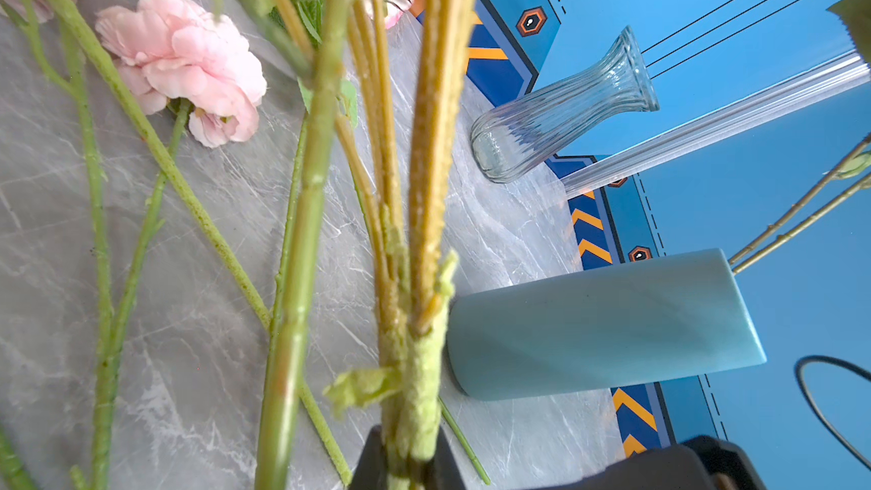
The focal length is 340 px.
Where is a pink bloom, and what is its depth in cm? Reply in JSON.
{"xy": [184, 54], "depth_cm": 17.8}
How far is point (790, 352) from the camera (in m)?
0.576
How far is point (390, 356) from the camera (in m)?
0.077
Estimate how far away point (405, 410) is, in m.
0.076
